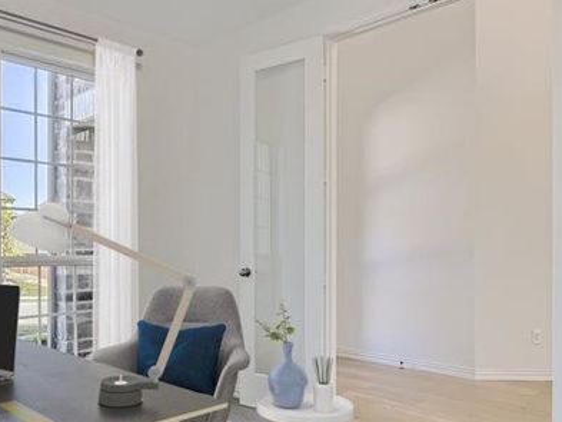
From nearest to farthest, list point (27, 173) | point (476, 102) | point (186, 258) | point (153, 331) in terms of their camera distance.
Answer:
point (153, 331), point (27, 173), point (186, 258), point (476, 102)

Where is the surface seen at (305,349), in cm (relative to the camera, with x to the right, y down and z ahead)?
(13, 91, 362)

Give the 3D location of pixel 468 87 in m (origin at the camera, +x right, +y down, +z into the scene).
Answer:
(1.51, -1.02, 5.10)

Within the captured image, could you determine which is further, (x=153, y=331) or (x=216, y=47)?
(x=216, y=47)

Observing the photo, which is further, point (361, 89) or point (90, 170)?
point (361, 89)

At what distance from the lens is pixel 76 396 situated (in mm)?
1309

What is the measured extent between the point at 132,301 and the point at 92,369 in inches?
79.3

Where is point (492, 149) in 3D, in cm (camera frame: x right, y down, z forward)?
(169, -49, 503)

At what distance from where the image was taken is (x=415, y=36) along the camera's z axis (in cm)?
541

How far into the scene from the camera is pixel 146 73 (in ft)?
13.1

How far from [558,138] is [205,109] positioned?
2432 millimetres

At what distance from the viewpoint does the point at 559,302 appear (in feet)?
8.88

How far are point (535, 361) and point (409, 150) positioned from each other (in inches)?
80.9

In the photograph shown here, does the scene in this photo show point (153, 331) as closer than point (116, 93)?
Yes

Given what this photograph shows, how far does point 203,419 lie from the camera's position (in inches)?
90.5

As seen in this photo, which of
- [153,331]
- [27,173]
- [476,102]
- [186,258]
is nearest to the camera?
[153,331]

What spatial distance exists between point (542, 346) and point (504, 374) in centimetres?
40

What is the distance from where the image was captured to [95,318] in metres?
3.40

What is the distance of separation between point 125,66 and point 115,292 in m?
1.55

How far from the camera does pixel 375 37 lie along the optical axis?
220 inches

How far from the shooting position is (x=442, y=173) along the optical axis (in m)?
5.17

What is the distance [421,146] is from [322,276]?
7.34 feet

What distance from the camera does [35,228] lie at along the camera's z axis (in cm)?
137
